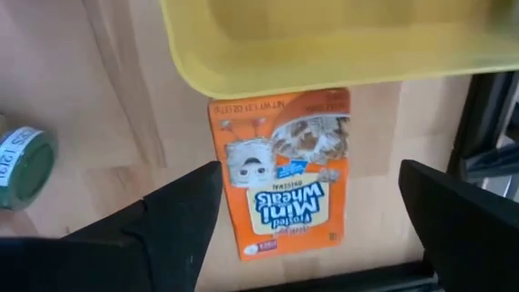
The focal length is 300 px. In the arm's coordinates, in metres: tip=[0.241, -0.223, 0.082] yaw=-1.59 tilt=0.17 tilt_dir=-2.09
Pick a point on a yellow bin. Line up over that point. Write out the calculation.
Yellow bin: pixel (283, 27)
Where the gripper would land: (284, 95)
Error right in the image: about -0.001 m
Error up in the image: about 0.041 m
Image right, in the arm's axes = (cos(yaw), sin(yaw)) = (cos(-1.59), sin(-1.59)) = (-0.019, -1.000)
Image up, in the arm's axes = (-sin(yaw), cos(yaw)) = (1.000, -0.019)
Move = error right * image right + error up * image up = -0.001 * (-0.019, -1.000) + 0.041 * (1.000, -0.019) = (0.041, 0.000) m
New position = tip + move = (0.241, -0.223) + (0.041, 0.000) = (0.282, -0.223) m
Distance to move = sqrt(0.041^2 + 0.000^2) = 0.041 m
Lined up before the move (within 0.02 m)? 0.041 >= 0.02, so no
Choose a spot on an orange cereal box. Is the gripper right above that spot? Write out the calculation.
Orange cereal box: pixel (280, 133)
Where the gripper would land: (284, 95)
Error right in the image: about -0.008 m
Error up in the image: about -0.009 m
Image right, in the arm's axes = (cos(yaw), sin(yaw)) = (cos(-1.59), sin(-1.59)) = (-0.019, -1.000)
Image up, in the arm's axes = (-sin(yaw), cos(yaw)) = (1.000, -0.019)
Move = error right * image right + error up * image up = -0.008 * (-0.019, -1.000) + (-0.009) * (1.000, -0.019) = (-0.009, 0.008) m
New position = tip + move = (0.241, -0.223) + (-0.009, 0.008) = (0.232, -0.215) m
Distance to move = sqrt((-0.009)^2 + 0.008^2) = 0.012 m
Lined up (within 0.02 m)? 0.012 < 0.02, so yes
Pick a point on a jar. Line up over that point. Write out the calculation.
Jar: pixel (27, 144)
Where the gripper would land: (284, 95)
Error right in the image: about -0.142 m
Error up in the image: about -0.013 m
Image right, in the arm's axes = (cos(yaw), sin(yaw)) = (cos(-1.59), sin(-1.59)) = (-0.019, -1.000)
Image up, in the arm's axes = (-sin(yaw), cos(yaw)) = (1.000, -0.019)
Move = error right * image right + error up * image up = -0.142 * (-0.019, -1.000) + (-0.013) * (1.000, -0.019) = (-0.010, 0.142) m
New position = tip + move = (0.241, -0.223) + (-0.010, 0.142) = (0.231, -0.081) m
Distance to move = sqrt((-0.010)^2 + 0.142^2) = 0.142 m
Lined up before the move (within 0.02 m)? 0.142 >= 0.02, so no
